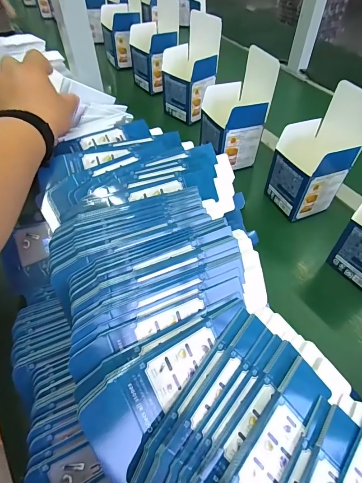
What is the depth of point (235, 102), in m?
0.48
